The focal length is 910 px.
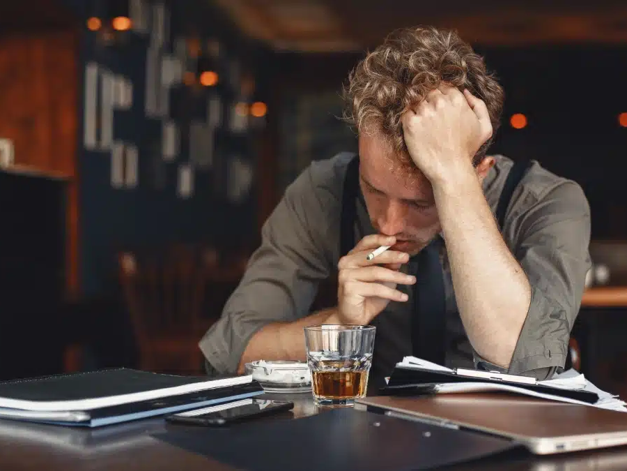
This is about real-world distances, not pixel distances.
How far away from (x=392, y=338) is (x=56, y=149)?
3.57 m

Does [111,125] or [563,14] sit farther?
[563,14]

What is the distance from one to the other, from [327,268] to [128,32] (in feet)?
13.2

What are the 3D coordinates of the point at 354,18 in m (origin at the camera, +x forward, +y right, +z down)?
(8.00, 0.37, -1.91)

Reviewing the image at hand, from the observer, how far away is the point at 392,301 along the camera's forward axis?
173 centimetres

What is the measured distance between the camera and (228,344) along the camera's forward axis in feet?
5.30

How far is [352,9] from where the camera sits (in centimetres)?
768

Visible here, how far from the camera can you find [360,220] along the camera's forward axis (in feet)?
5.86

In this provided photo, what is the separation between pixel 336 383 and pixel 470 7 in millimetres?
7107

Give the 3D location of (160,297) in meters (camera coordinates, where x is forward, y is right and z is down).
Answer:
(4.81, -0.80, 0.33)

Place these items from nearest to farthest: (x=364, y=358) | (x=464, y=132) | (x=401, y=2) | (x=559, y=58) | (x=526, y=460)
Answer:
1. (x=526, y=460)
2. (x=364, y=358)
3. (x=464, y=132)
4. (x=401, y=2)
5. (x=559, y=58)

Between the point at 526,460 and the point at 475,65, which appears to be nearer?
the point at 526,460

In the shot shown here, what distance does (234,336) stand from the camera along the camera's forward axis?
1.61 meters

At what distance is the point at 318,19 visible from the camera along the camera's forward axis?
8.12 metres

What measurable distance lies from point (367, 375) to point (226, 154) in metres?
6.92

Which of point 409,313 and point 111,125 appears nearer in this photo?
point 409,313

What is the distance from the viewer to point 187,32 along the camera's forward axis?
22.0 ft

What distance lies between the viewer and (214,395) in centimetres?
109

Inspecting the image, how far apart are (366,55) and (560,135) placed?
820cm

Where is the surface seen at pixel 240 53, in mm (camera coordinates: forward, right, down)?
(8278, -666, -1651)

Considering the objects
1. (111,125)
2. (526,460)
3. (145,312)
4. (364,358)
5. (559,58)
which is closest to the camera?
(526,460)

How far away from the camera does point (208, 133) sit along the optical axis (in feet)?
24.0

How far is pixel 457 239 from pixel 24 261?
2.92 meters
